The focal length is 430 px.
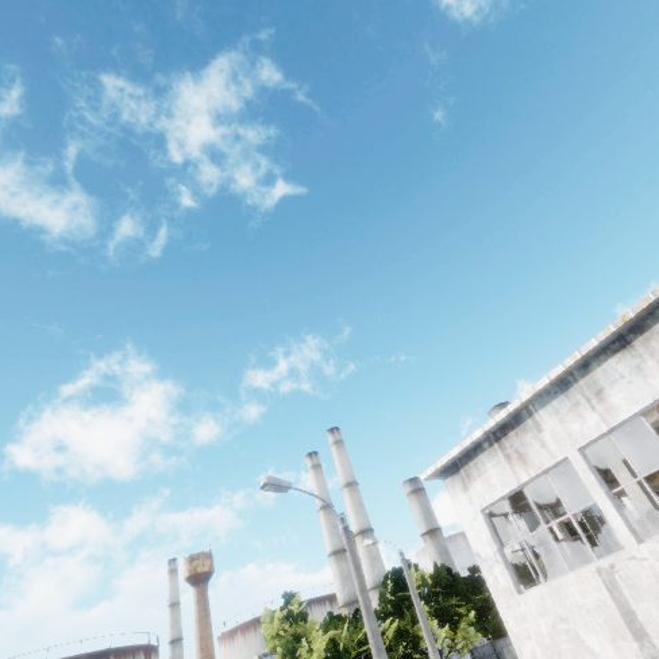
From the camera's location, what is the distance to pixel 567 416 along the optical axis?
11.7m

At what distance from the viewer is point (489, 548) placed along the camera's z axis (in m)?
13.2

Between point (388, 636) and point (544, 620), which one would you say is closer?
point (544, 620)

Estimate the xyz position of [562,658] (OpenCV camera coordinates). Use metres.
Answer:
(6.37, 9.01, 10.70)

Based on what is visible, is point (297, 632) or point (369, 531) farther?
point (369, 531)

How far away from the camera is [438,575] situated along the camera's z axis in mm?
28914

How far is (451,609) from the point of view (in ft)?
88.9

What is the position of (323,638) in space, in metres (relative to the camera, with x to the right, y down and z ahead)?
(-0.26, 17.79, 23.67)

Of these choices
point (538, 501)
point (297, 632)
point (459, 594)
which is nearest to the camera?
point (538, 501)

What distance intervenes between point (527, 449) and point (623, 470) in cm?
331

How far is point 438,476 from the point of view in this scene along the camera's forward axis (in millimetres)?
15805

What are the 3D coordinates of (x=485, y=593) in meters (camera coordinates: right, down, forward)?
(16.22, 27.46, 41.62)

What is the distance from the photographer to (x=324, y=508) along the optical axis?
193ft

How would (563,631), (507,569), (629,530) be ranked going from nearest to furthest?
(629,530)
(563,631)
(507,569)

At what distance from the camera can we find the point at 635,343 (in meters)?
10.6

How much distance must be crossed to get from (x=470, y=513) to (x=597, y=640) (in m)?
4.78

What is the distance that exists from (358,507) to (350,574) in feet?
30.2

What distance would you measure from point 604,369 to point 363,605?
925 cm

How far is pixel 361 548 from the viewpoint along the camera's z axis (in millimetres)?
49935

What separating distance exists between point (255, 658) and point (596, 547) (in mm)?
25887

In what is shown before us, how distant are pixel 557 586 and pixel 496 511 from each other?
3964 millimetres

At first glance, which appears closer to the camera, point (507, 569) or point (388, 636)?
point (507, 569)

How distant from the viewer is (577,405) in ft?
37.9
